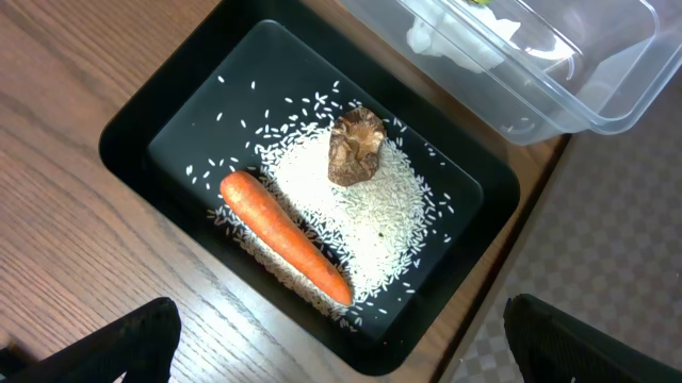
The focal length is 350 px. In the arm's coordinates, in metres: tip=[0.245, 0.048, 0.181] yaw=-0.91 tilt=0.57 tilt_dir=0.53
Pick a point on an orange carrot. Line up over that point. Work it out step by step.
Orange carrot: pixel (282, 236)
Where the gripper would land: (324, 259)
Gap right in the picture ≈ -0.031 m
Gap up in the picture ≈ 0.017 m
Picture right, in the arm's axes = (cos(yaw), sin(yaw)) = (cos(-0.91), sin(-0.91)) = (0.614, -0.790)
Picture up, in the arm's axes = (-sin(yaw), cos(yaw)) = (0.790, 0.614)
Move = gap right × picture right + gap up × picture up = -0.031 × (0.614, -0.790) + 0.017 × (0.790, 0.614) = (-0.006, 0.035) m
Goal = tip + move = (0.245, 0.048) + (-0.006, 0.035) = (0.239, 0.083) m
Length of the move = √((-0.006)² + 0.035²) = 0.036 m
Lined up before moving (within 0.02 m)? 0.036 ≥ 0.02, so no
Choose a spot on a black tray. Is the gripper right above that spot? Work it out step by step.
Black tray: pixel (161, 118)
Where the gripper would land: (324, 259)
Gap right in the picture ≈ -0.133 m
Gap up in the picture ≈ 0.111 m
Picture right, in the arm's axes = (cos(yaw), sin(yaw)) = (cos(-0.91), sin(-0.91)) = (0.614, -0.790)
Picture up, in the arm's axes = (-sin(yaw), cos(yaw)) = (0.790, 0.614)
Move = gap right × picture right + gap up × picture up = -0.133 × (0.614, -0.790) + 0.111 × (0.790, 0.614) = (0.006, 0.173) m
Goal = tip + move = (0.245, 0.048) + (0.006, 0.173) = (0.251, 0.221) m
Length of the move = √(0.006² + 0.173²) = 0.173 m
Lined up (within 0.02 m)? 0.173 ≥ 0.02, so no
